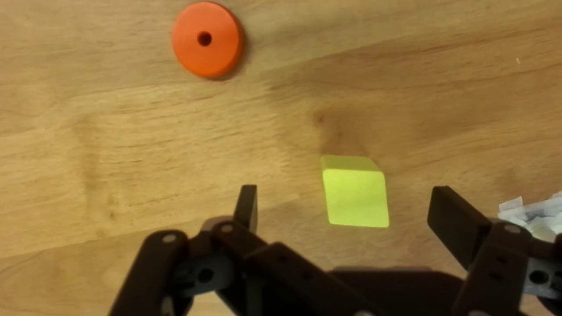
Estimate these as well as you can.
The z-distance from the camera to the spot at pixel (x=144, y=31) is 18 cm.
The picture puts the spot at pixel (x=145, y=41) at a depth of 18 cm.
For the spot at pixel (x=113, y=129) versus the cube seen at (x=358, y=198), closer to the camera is the cube seen at (x=358, y=198).
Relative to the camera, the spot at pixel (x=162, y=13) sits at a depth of 17 cm.
